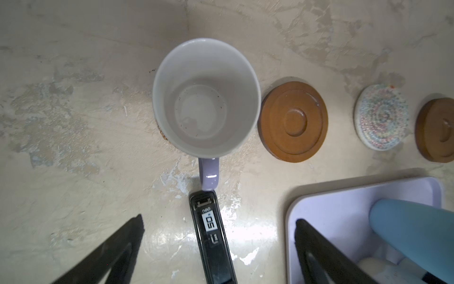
> what's the in-plane offset to the dark brown coaster near (294, 114) from the tool tip's line
Report lengths in m. Return JSON. Count right and down as positive.
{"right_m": 0.115, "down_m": -0.010}
> From the wrist camera view, is the lilac tray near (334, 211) on the gripper's left side? Return JSON.
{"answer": false}
> How far forward along the tool axis does the dark brown coaster near (294, 114) sit relative to the gripper's fingertips in m? Return JSON.
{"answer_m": 0.161}
